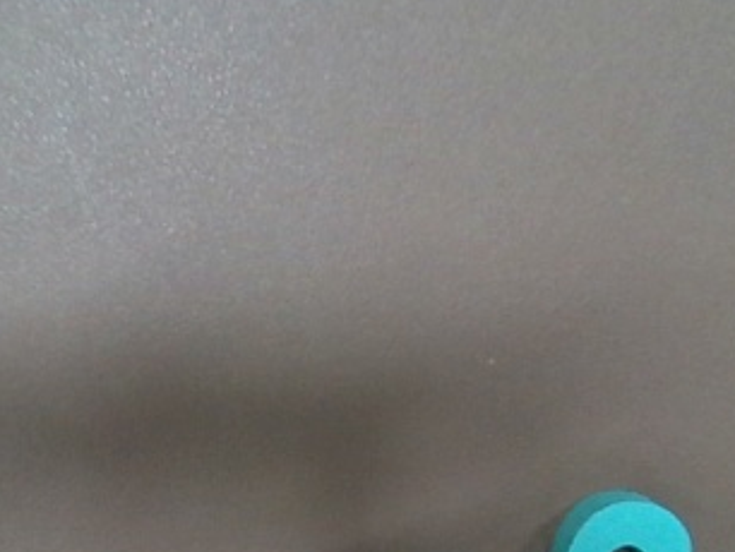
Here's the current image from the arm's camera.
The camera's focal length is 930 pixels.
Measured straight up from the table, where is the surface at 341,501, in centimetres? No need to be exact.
0 cm.
